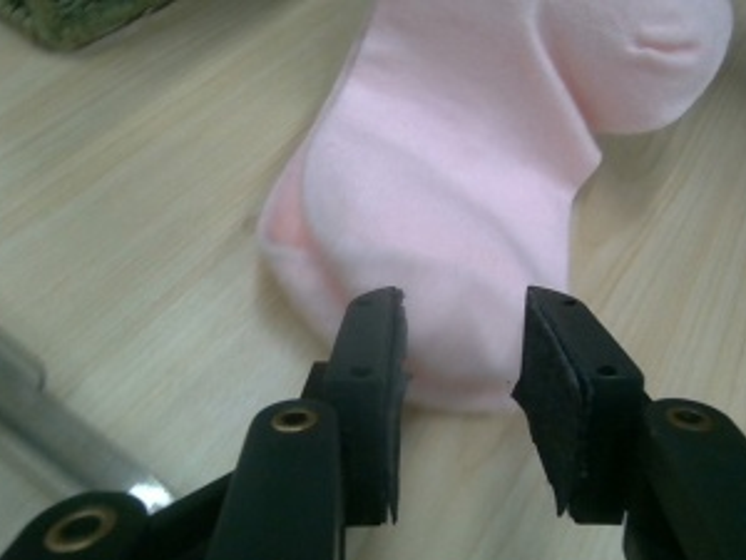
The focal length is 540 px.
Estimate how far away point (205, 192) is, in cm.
14.5
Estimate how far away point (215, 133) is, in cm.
15.5
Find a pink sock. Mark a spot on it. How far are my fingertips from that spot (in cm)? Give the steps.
Where the fingertips would meet: pixel (457, 334), depth: about 11.4 cm
Pink sock: pixel (443, 160), depth: about 14.8 cm
Forward = object depth - fingertip depth = 14.8 - 11.4 = 3.4 cm
Right of the fingertips: about -0.1 cm
Down from the fingertips: about -4.5 cm
Total distance = sqrt(forward^2 + right^2 + down^2) = sqrt(3.4^2 + (-0.1)^2 + (-4.5)^2) = 5.6 cm
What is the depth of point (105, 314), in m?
0.12
